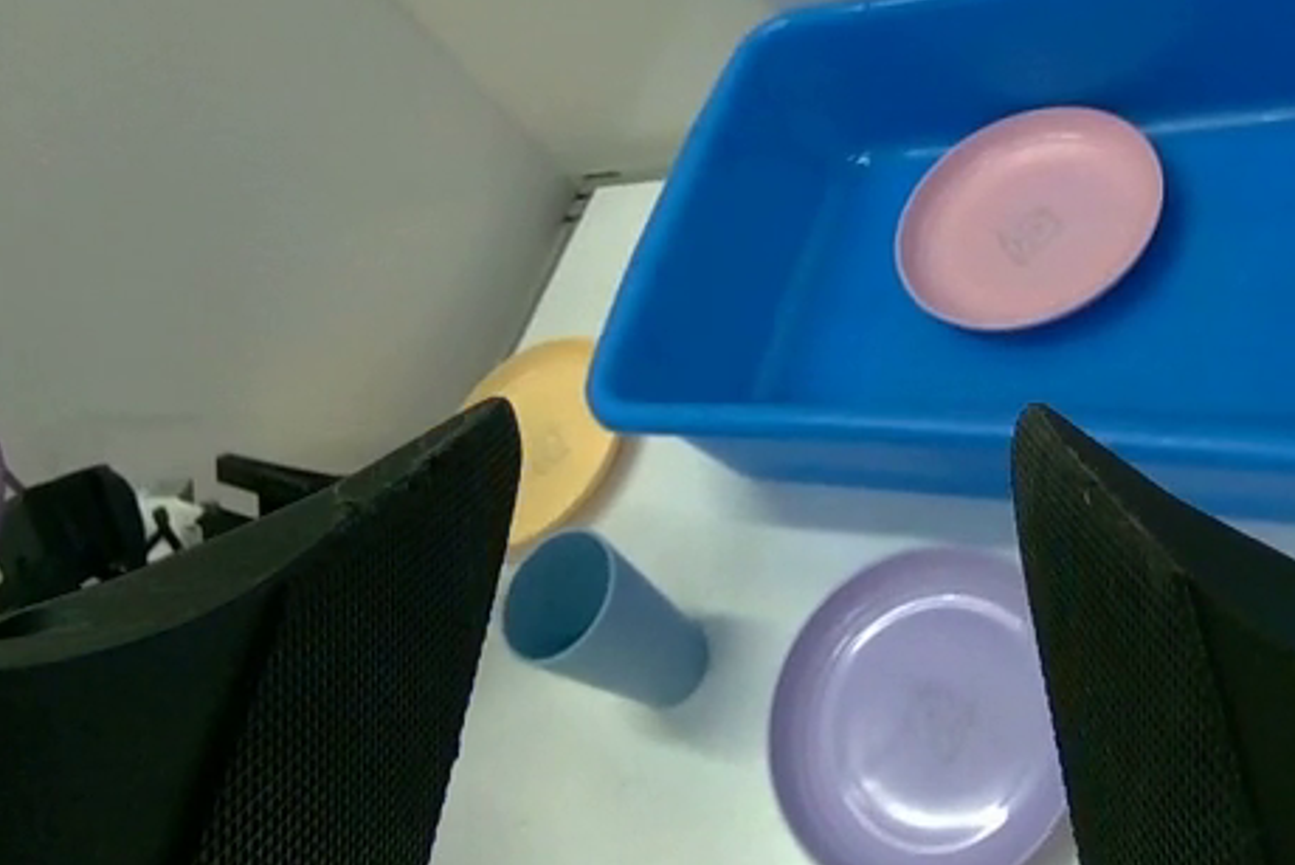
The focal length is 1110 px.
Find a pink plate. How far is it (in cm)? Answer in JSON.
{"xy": [1026, 221], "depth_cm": 81.0}
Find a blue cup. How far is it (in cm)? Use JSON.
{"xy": [646, 663], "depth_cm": 68.5}
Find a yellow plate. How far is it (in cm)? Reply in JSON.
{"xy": [570, 452], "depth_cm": 92.2}
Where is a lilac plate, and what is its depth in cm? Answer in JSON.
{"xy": [913, 762], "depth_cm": 62.8}
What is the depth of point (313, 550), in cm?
9.2
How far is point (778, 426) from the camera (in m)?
0.634
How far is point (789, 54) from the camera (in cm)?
88.3
